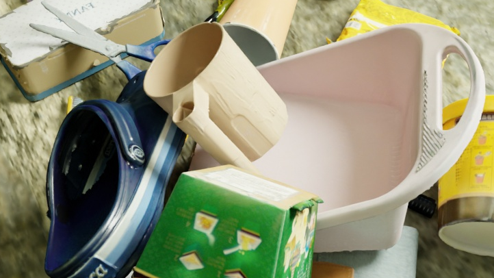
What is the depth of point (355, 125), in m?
0.482
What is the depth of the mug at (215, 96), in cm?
53.4
